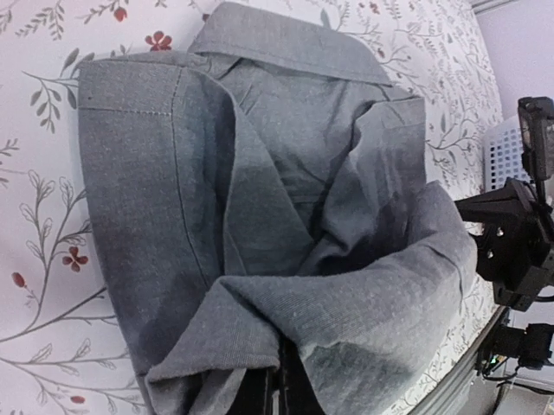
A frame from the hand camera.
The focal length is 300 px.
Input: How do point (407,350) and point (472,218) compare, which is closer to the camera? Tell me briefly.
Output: The nearer one is point (407,350).
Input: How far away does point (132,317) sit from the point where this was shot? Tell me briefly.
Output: Roughly 0.127 m.
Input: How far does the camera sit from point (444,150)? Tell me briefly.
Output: Close to 0.311 m.
